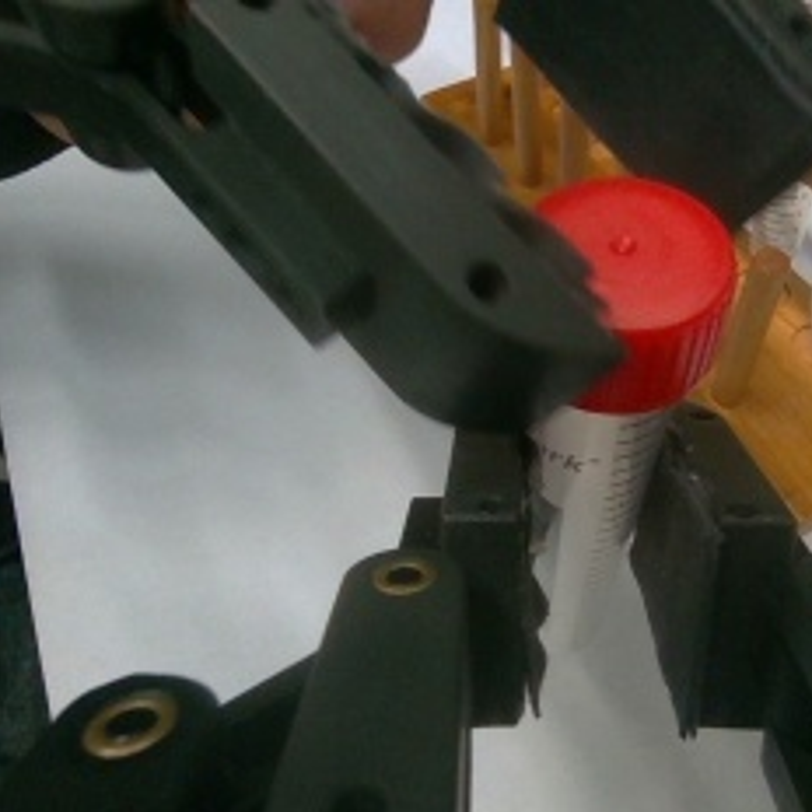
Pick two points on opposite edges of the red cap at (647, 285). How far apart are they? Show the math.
Real size ≈ 2.2 cm
Edge pixels: (627, 180), (671, 403)
Size in the image = sqrt((671 - 627)^2 + (403 - 180)^2) = 227 px
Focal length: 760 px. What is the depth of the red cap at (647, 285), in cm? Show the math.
Depth = focal length * real size / size in the image = 760 * 2.2 / 227 = 7.4 cm
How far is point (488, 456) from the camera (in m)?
0.086
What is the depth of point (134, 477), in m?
0.238
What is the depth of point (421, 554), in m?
0.075
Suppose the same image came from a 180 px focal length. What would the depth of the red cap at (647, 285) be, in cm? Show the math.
Depth = focal length * real size / size in the image = 180 * 2.2 / 227 = 1.7 cm
